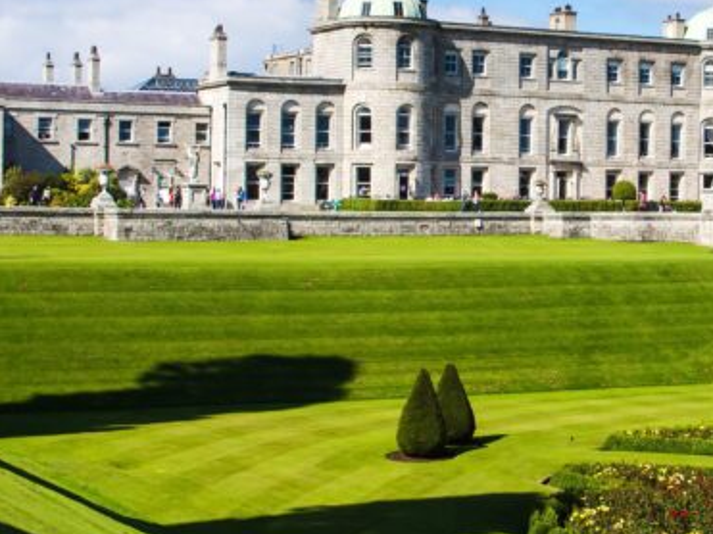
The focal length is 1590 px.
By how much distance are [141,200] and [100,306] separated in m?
31.3

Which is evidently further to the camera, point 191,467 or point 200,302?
point 200,302

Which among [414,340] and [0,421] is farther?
[414,340]

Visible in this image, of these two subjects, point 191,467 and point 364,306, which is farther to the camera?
point 364,306

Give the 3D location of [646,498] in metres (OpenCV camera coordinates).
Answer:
(5.11, 4.09, 27.83)

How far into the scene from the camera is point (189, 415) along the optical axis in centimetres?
3936

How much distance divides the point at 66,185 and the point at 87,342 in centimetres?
3780

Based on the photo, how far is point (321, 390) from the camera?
43102 mm

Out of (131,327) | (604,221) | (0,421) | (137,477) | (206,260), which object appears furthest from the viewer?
(604,221)

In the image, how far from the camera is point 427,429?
3339 centimetres

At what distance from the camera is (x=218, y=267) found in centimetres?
5008

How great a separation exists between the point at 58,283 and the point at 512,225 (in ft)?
97.5

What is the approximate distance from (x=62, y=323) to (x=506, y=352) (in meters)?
12.6

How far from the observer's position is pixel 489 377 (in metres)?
45.3

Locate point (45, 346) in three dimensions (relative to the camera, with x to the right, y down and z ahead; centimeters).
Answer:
(-803, 205, 4288)

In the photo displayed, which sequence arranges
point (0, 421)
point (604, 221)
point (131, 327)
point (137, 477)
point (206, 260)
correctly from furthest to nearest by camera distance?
point (604, 221), point (206, 260), point (131, 327), point (0, 421), point (137, 477)

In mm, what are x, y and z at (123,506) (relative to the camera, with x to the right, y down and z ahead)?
(-3898, 4050, 27888)

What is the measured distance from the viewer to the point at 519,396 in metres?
44.0

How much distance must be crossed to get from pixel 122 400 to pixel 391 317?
32.7ft

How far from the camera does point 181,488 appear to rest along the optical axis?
99.0 feet

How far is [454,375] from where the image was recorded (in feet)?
116

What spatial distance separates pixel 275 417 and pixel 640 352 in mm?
14072

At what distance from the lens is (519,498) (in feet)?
98.1
